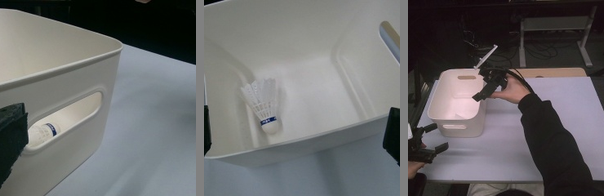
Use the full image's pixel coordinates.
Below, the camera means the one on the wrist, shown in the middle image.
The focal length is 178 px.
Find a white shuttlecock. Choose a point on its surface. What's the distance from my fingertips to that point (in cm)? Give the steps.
Where the fingertips would meet: pixel (292, 108), depth ≈ 11.2 cm
White shuttlecock: pixel (263, 105), depth ≈ 26.5 cm
Forward = object depth - fingertip depth = 26.5 - 11.2 = 15.3 cm
Right of the fingertips ≈ -3.1 cm
Down from the fingertips ≈ 0.4 cm
Total distance = sqrt(forward^2 + right^2 + down^2) = sqrt(15.3^2 + (-3.1)^2 + 0.4^2) = 15.6 cm
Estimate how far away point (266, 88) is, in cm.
26.5
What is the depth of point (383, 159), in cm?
25.9
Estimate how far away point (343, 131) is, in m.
0.15
